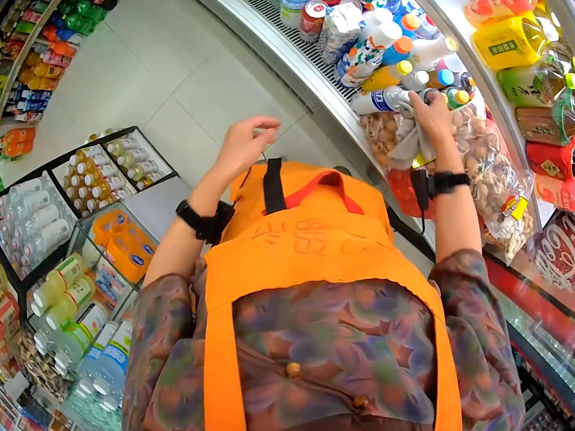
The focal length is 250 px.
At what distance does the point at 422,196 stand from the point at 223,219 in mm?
328

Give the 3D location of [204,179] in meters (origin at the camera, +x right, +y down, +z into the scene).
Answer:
(-0.123, -0.053, 0.351)

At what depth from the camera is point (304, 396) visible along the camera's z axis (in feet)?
0.42

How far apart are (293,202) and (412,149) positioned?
255 mm

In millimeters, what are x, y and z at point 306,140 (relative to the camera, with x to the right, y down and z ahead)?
(86, -352, 1144)

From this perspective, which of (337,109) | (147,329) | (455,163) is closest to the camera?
(147,329)

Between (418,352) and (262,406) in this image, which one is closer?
(262,406)

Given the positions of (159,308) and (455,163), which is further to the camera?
(455,163)

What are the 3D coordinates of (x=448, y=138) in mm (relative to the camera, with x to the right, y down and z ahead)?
(255, -127, 328)

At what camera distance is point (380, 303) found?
187mm

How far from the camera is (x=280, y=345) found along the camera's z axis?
150mm

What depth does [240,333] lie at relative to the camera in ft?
0.57

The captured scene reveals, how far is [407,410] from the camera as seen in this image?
110mm

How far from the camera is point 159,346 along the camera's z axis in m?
0.18

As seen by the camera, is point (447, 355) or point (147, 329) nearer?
point (447, 355)

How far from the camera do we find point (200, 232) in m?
0.35

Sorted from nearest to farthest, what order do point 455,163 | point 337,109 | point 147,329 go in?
point 147,329
point 455,163
point 337,109

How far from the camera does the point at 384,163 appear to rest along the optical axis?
0.61 metres

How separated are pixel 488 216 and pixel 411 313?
45.2 centimetres

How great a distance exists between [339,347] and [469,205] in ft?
0.99

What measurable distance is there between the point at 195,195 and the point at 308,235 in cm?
17.8

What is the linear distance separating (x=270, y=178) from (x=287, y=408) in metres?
0.36

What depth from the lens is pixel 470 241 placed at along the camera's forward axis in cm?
28.8
